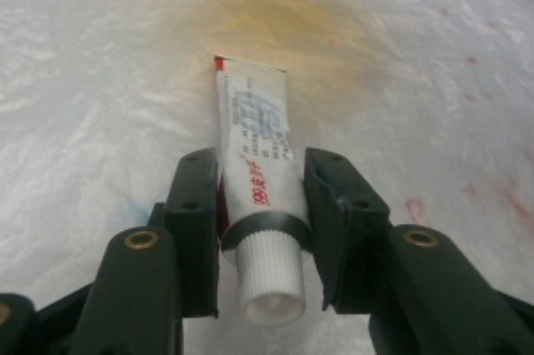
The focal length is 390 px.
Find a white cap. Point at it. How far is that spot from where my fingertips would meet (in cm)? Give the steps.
Where the fingertips would meet: pixel (257, 190), depth ≈ 10.8 cm
White cap: pixel (267, 253), depth ≈ 9.0 cm
Ahead = object depth - fingertip depth = 9.0 - 10.8 = -1.8 cm
Right of the fingertips ≈ 0.2 cm
Down from the fingertips ≈ 1.5 cm
Distance = √(ahead² + right² + down²) = √((-1.8)² + 0.2² + 1.5²) = 2.4 cm
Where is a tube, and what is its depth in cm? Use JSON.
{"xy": [264, 228], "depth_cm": 9.4}
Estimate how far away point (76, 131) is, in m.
0.153
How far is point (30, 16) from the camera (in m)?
0.181
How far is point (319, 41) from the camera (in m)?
0.191
